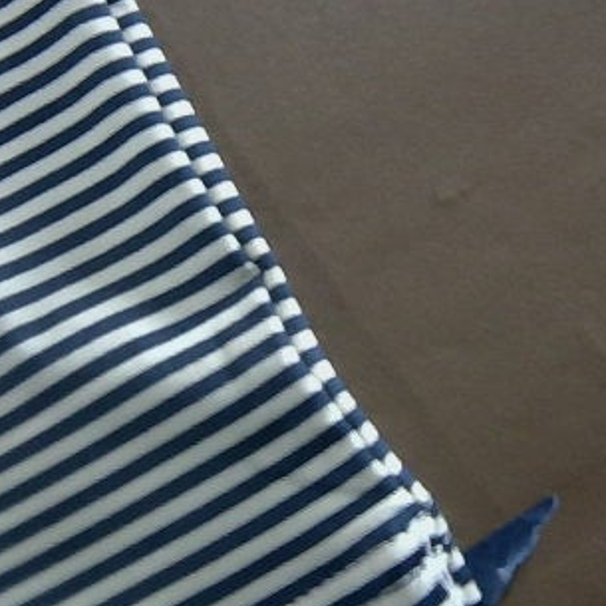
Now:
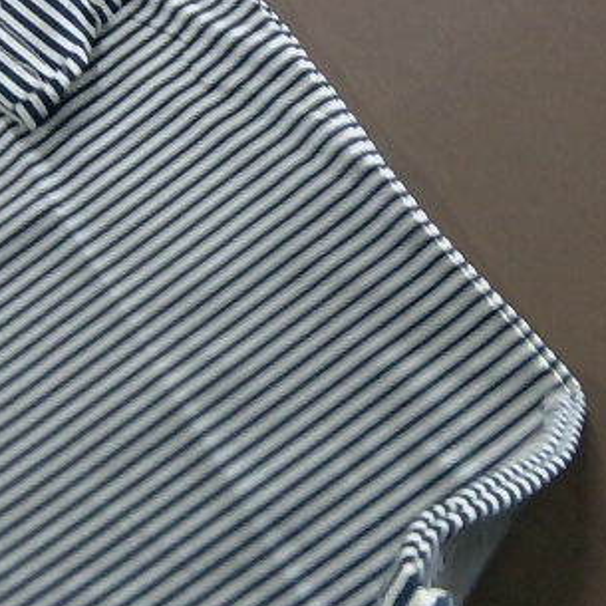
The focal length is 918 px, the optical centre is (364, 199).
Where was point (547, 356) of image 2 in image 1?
moved
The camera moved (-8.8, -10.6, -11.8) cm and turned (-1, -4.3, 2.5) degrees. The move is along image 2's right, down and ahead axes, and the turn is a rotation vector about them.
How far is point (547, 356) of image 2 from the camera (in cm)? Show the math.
Match in image 1: it moved, so can't triangulate
Depth by eye ≈ 30.0 cm
